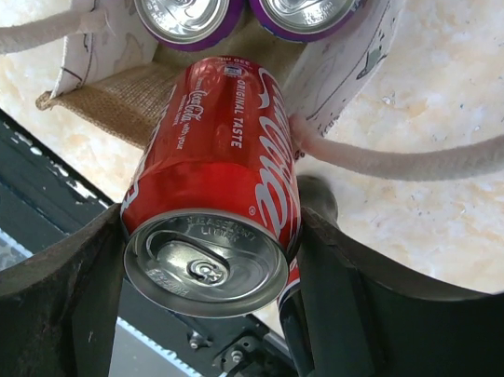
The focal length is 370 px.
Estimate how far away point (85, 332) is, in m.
0.088
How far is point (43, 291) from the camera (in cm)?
6.9
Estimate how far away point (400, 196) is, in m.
0.351
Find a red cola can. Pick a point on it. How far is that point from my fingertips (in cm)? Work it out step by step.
Where the fingertips would meet: pixel (217, 206), depth: about 14.9 cm
Red cola can: pixel (218, 172), depth: about 11.2 cm
Ahead = object depth - fingertip depth = 11.2 - 14.9 = -3.7 cm
Right of the fingertips: about 0.1 cm
Down from the fingertips: about -1.5 cm
Straight-line distance = sqrt(ahead^2 + right^2 + down^2) = sqrt((-3.7)^2 + 0.1^2 + (-1.5)^2) = 4.0 cm
